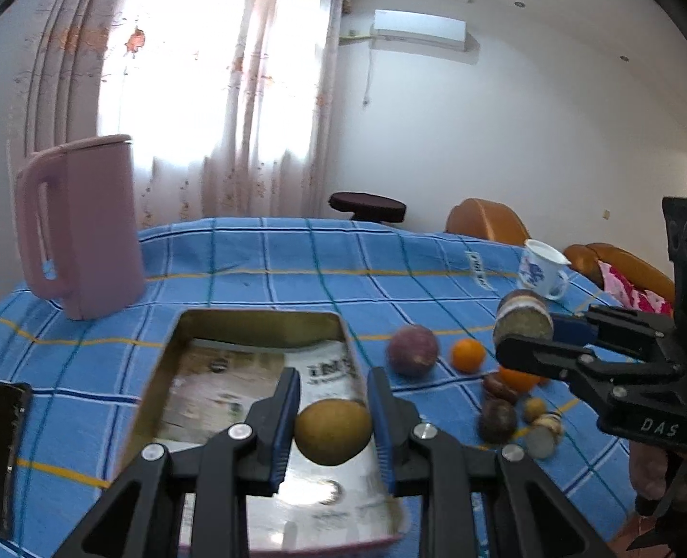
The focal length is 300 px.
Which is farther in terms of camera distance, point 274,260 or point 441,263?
point 441,263

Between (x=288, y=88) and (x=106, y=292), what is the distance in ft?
6.212

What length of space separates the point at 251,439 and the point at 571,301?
25.02 inches

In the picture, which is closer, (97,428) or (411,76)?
(97,428)

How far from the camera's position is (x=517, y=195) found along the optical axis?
2.274 m

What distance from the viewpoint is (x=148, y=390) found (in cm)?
14.8

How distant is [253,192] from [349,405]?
5.579 feet

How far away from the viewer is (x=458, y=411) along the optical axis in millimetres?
227

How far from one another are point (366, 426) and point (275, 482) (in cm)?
4.0

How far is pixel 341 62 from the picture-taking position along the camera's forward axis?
2163 mm

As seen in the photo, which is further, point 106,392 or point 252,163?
point 252,163

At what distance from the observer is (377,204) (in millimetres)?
2133

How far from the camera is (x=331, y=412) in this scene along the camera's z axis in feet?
0.304

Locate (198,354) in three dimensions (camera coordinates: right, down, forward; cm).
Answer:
(-13.3, 6.8, 24.1)

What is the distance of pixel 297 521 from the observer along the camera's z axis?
0.127 meters

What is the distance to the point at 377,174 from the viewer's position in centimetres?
252.7

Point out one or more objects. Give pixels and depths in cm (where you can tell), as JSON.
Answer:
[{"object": "small brown-green kiwi", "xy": [333, 432], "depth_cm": 8.7}, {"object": "small orange", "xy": [467, 354], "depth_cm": 27.0}, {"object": "table", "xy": [293, 257], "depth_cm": 43.9}, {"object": "purple passion fruit", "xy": [411, 351], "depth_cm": 24.6}, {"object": "pink jug", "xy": [80, 228]}, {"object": "shallow metal tin", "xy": [187, 329], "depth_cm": 23.9}]

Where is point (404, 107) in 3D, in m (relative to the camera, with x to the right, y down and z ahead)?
(0.548, -1.528, 2.245)
